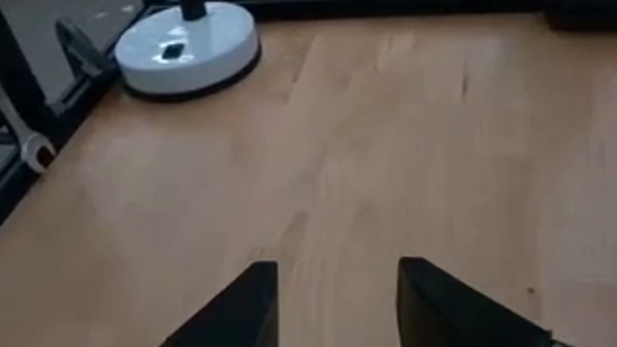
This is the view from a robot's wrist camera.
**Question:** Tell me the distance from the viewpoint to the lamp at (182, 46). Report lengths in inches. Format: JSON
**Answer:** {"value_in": 20.4}

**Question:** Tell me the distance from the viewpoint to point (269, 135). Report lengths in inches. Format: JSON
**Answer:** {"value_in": 18.0}

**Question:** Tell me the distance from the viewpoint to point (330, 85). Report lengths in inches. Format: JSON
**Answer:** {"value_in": 19.5}

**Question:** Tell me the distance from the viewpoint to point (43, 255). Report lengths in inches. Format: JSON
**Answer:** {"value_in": 15.3}

